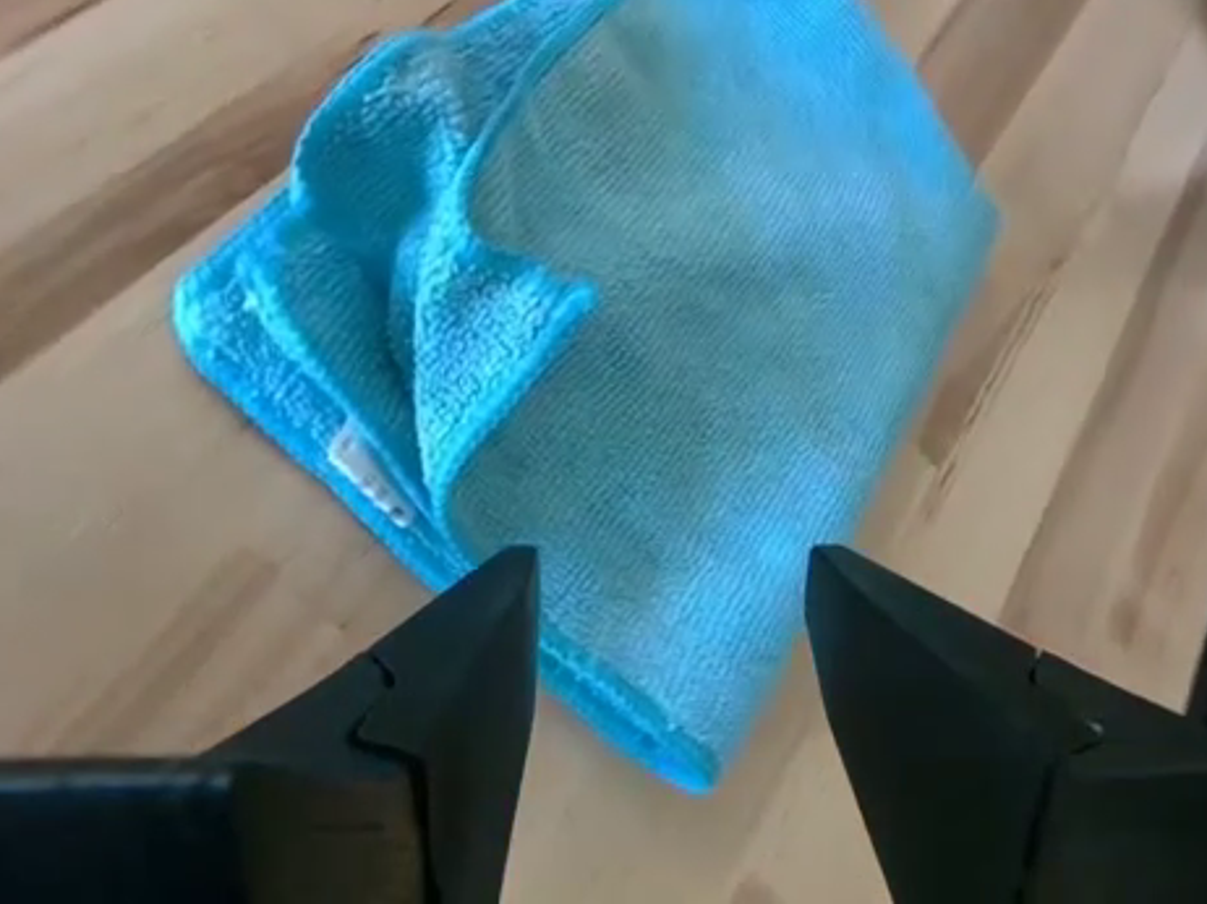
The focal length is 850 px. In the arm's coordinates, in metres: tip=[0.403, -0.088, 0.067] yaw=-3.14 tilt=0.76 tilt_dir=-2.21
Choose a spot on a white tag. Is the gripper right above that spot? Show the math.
White tag: at (351, 458)
Spot straight below the gripper: (476, 611)
Error right in the picture ≈ -0.031 m
Error up in the picture ≈ 0.025 m
Picture right, in the arm's axes = (cos(yaw), sin(yaw)) = (cos(-3.14), sin(-3.14)) = (-1.000, -0.002)
Picture up, in the arm's axes = (-sin(yaw), cos(yaw)) = (0.002, -1.000)
Move = error right × picture right + error up × picture up = -0.031 × (-1.000, -0.002) + 0.025 × (0.002, -1.000) = (0.031, -0.025) m
Goal = tip + move = (0.403, -0.088) + (0.031, -0.025) = (0.434, -0.113) m
Length of the move = √(0.031² + (-0.025)²) = 0.040 m
Lined up (within 0.02 m)? 0.040 ≥ 0.02, so no
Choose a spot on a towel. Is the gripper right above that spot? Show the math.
Towel: at (578, 306)
Spot straight below the gripper: (476, 611)
Error right in the picture ≈ -0.004 m
Error up in the picture ≈ 0.047 m
Picture right, in the arm's axes = (cos(yaw), sin(yaw)) = (cos(-3.14), sin(-3.14)) = (-1.000, -0.002)
Picture up, in the arm's axes = (-sin(yaw), cos(yaw)) = (0.002, -1.000)
Move = error right × picture right + error up × picture up = -0.004 × (-1.000, -0.002) + 0.047 × (0.002, -1.000) = (0.004, -0.047) m
Goal = tip + move = (0.403, -0.088) + (0.004, -0.047) = (0.407, -0.135) m
Length of the move = √(0.004² + (-0.047)²) = 0.047 m
Lined up (within 0.02 m)? 0.047 ≥ 0.02, so no
